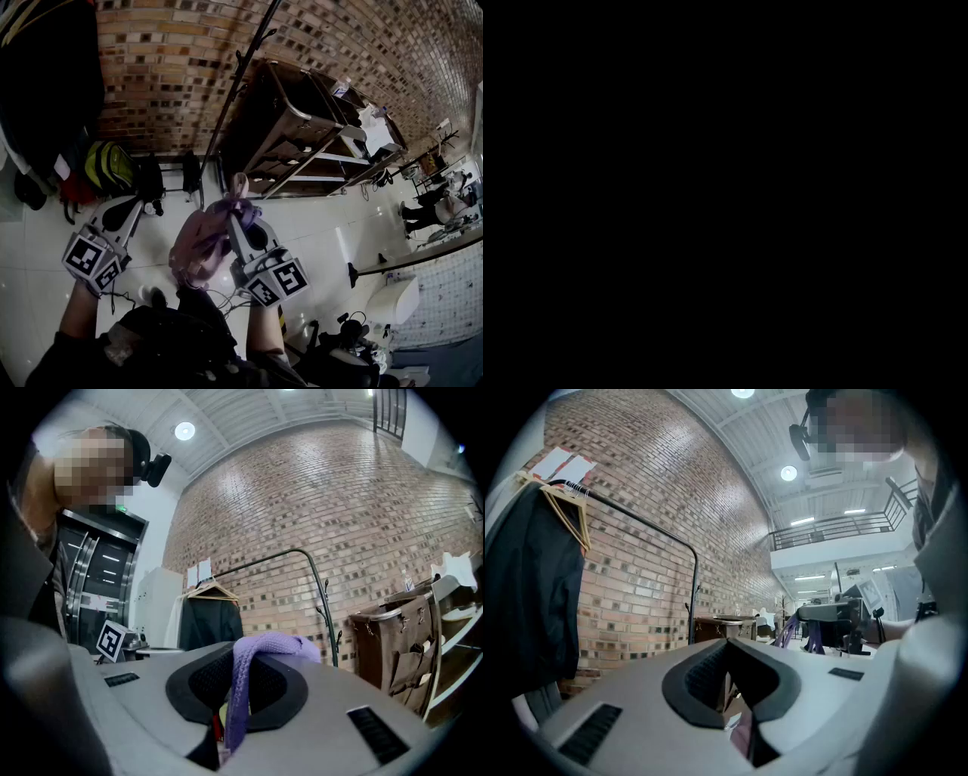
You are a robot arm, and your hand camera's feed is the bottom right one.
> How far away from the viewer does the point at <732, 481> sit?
2.003 m
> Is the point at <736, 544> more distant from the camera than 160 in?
No
